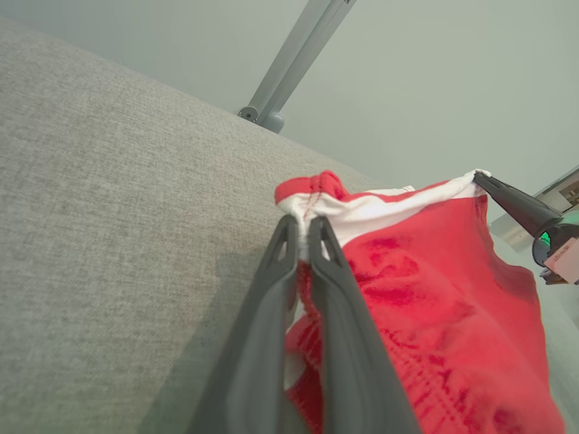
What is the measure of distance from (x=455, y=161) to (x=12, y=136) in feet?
2.95

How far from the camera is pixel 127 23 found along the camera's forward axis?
41.4cm

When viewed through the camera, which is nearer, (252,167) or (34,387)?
(34,387)

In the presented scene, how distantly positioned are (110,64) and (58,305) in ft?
0.52

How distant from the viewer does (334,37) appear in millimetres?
493

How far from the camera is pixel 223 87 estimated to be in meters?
0.52

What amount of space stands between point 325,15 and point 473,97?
40.2cm

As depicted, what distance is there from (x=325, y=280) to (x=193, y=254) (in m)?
0.07

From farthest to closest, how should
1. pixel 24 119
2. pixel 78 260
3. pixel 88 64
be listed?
pixel 88 64, pixel 24 119, pixel 78 260

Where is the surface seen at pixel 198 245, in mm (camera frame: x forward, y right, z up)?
(130, -39, -12)

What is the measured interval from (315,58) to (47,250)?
0.53 metres

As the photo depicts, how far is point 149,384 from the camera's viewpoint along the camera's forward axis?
8.9cm

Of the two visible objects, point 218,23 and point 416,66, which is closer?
point 218,23

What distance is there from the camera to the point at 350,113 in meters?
0.62

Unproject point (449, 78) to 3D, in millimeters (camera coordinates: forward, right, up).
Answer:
(593, 334, 290)

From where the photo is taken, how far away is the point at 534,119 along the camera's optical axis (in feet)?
2.38

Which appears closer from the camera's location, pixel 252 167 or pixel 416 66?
pixel 252 167

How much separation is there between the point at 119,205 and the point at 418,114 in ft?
2.25

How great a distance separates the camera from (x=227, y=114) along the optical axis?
0.23 meters

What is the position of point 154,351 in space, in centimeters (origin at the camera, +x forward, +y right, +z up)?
(9.5, -4.3, -4.3)

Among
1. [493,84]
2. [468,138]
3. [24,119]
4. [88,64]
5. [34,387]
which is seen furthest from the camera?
[468,138]

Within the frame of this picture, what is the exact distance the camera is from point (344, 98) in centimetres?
58.9

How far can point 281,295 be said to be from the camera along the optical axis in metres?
0.07
